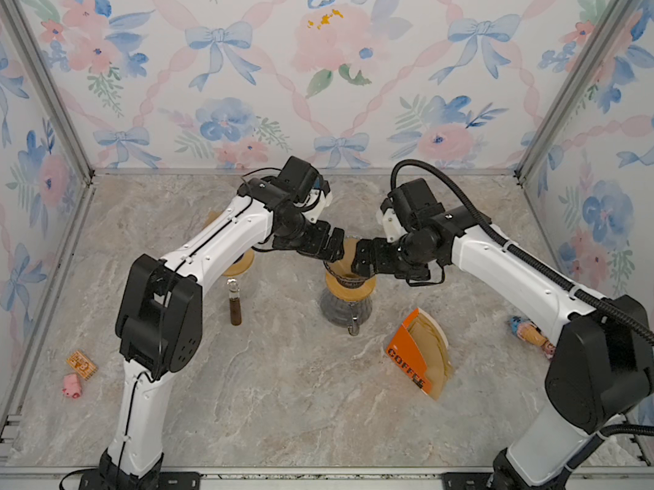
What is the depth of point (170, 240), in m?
1.10
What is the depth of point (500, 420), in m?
0.84
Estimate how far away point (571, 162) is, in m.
1.10
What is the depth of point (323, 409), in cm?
85.4
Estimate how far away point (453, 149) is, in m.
1.25
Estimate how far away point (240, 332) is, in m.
0.95
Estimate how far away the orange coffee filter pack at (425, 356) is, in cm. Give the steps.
Physical span: about 10.8 cm
Endpoints: (405, 376), (445, 336)
Span in pixels = sqrt((445 - 405)^2 + (376 - 336)^2) = 57 px
Focal length: about 460 px
Distance = focal length * physical span / span in pixels = 460 * 10.8 / 57 = 87.2 cm
